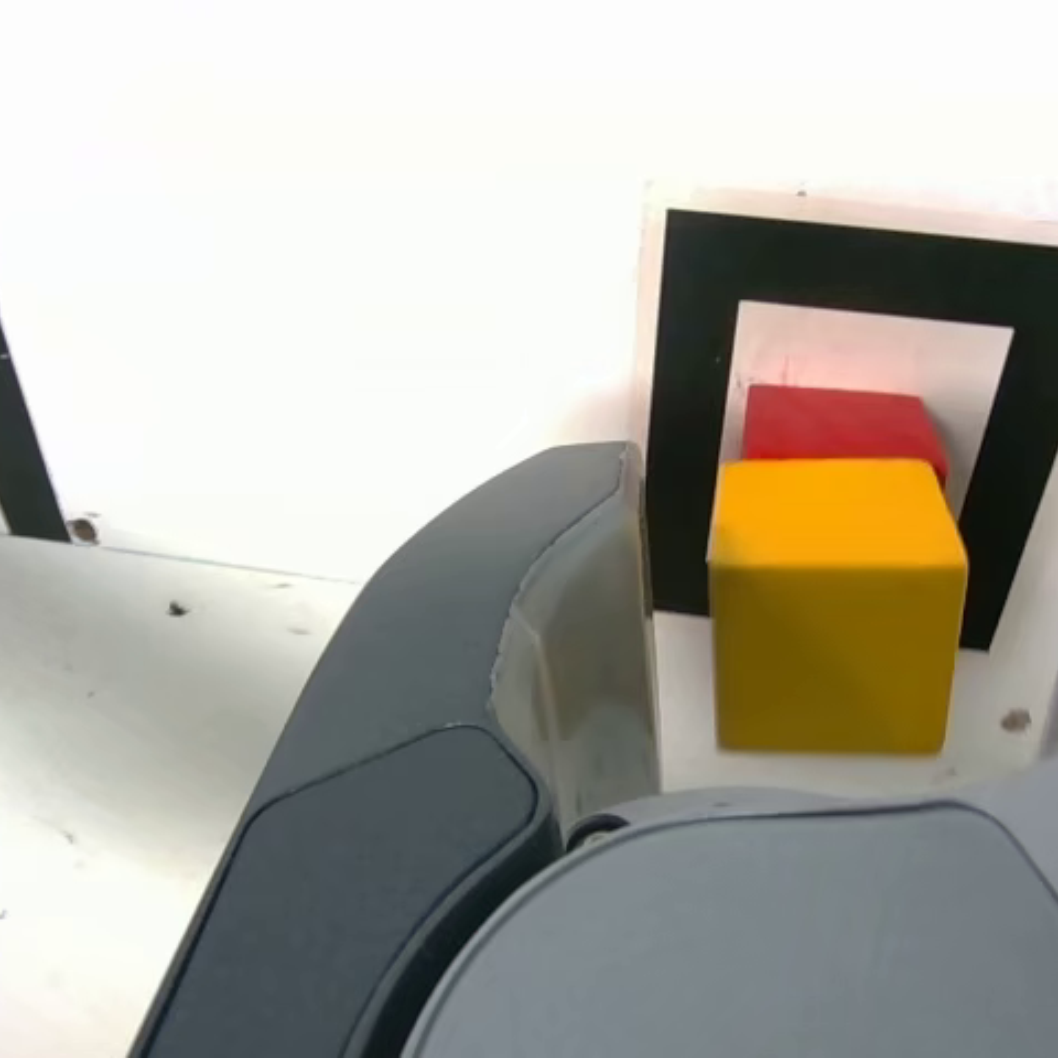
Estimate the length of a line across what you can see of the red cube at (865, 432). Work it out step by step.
True size ≈ 4.1 cm
Endpoints: (747, 416), (939, 442)
Apparent size = √((939 - 747)² + (442 - 416)²) = 194 px
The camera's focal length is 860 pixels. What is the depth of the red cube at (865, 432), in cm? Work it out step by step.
Distance = focal length · true size / apparent size = 860 · 4.1 / 194 = 18.2 cm
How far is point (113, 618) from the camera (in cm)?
26.8
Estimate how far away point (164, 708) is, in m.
0.286
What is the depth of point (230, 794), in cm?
30.2
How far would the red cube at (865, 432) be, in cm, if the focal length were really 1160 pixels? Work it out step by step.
Distance = focal length · true size / apparent size = 1160 · 4.1 / 194 = 24.5 cm
